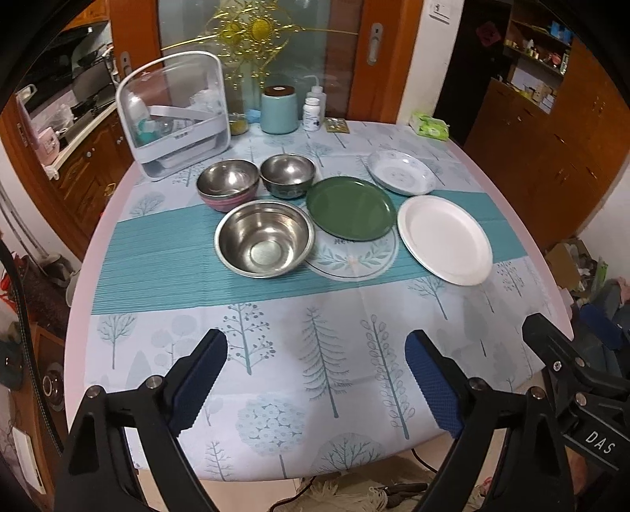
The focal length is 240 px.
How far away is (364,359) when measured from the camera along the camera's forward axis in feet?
1.016

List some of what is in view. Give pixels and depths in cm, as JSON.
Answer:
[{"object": "table", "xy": [118, 221], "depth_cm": 41.7}, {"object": "large steel bowl", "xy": [265, 237], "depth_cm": 40.4}]

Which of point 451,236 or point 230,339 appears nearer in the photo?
point 230,339

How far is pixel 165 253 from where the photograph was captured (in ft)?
1.243

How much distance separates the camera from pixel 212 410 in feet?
0.839

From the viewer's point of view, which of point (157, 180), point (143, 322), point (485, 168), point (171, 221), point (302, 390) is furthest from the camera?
point (485, 168)

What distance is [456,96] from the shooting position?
183.0 cm

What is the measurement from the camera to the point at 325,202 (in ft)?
1.485

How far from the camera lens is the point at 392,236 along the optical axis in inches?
17.03

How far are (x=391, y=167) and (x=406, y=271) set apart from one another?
0.311 m

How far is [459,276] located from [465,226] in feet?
0.498

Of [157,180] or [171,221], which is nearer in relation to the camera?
[171,221]

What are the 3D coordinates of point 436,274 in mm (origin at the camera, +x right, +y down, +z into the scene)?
(209, 13, 373)

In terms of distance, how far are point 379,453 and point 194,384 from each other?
0.941 feet

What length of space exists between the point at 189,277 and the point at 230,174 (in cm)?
21.4

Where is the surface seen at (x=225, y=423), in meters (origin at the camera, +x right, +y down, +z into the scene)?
(-0.113, 0.200, 0.248)

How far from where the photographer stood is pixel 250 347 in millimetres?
308

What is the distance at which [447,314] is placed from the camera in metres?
0.352
